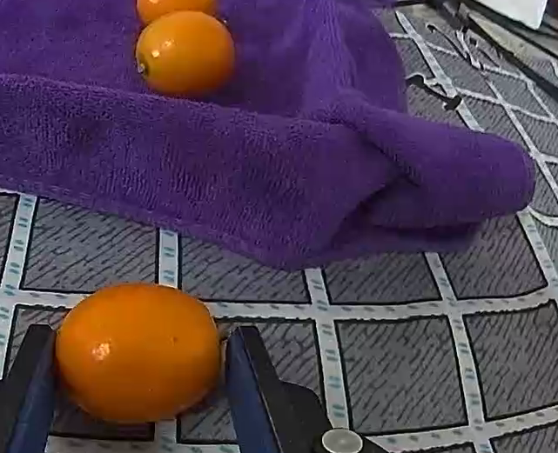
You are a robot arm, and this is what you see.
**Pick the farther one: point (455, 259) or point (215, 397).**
Point (455, 259)

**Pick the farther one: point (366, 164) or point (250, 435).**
Point (366, 164)

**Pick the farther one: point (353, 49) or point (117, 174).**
Point (353, 49)

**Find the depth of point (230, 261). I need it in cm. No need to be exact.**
15 cm

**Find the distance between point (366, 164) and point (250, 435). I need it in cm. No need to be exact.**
8 cm

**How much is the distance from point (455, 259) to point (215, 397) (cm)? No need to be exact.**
9 cm

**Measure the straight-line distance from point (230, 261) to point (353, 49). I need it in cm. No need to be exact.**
9 cm

